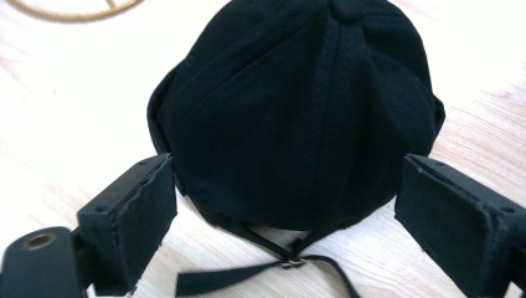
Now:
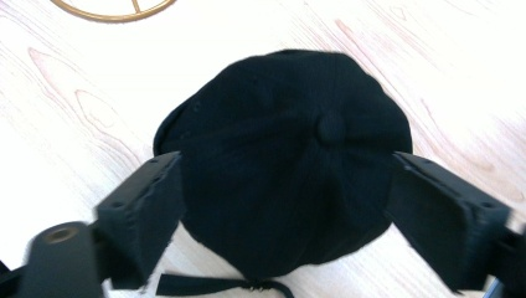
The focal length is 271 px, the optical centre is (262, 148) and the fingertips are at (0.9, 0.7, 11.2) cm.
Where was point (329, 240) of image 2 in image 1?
[372, 160]
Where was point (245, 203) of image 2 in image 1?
[265, 139]
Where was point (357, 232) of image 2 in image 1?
[404, 142]
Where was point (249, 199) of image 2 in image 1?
[270, 132]
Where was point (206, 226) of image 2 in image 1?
[224, 194]
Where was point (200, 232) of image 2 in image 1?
[218, 207]
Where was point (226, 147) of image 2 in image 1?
[230, 67]
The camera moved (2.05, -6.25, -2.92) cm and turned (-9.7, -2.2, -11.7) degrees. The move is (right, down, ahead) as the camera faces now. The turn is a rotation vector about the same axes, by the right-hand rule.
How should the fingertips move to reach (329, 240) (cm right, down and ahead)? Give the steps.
Match in image 1: (372, 160)
Lens distortion: small
Without the rotation = (372, 160) rotated by (9.7, 2.2, 11.7) degrees = (384, 138)
Shift in y = 138 − 240 = -102 px
Pixels from centre = 138 − 148 = -10 px
Depth = (focal length × move down − pixels from centre × move ahead) / shift = (271 × (-6.25) − (-10) × (-2.92)) / (-102) = (-1693.75 − 29.2) / (-102) = -1722.95 / (-102) = 16.9 cm
Right of the camera = (x − centre x) × depth / focal length = (329 − 262) × 16.9 / 271 = 4.2 cm
Down from the camera = (y − centre y) × depth / focal length = (240 − 148) × 16.9 / 271 = 5.7 cm
From the fingertips = (right, down, depth) − fingertips = (4.2, 5.7, 16.9) − (0.9, 0.7, 11.2) = (3.3, 5.0, 5.7) cm
Between the fingers? no
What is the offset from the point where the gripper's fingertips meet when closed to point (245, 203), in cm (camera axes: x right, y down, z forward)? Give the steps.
Match in image 1: (265, 139)
Lens distortion: small
Without the rotation = (265, 139) rotated by (9.7, 2.2, 11.7) degrees = (282, 95)
Shift in y = 95 − 203 = -108 px
Pixels from centre = 95 − 148 = -53 px
Depth = (focal length × move down − pixels from centre × move ahead) / shift = (271 × (-6.25) − (-53) × (-2.92)) / (-108) = (-1693.75 − 154.76) / (-108) = -1848.51 / (-108) = 17.1 cm
Right of the camera = (x − centre x) × depth / focal length = (245 − 262) × 17.1 / 271 = -1.1 cm
Down from the camera = (y − centre y) × depth / focal length = (203 − 148) × 17.1 / 271 = 3.5 cm
From the fingertips = (right, down, depth) − fingertips = (-1.1, 3.5, 17.1) − (0.9, 0.7, 11.2) = (-2.0, 2.8, 5.9) cm
Between the fingers? no
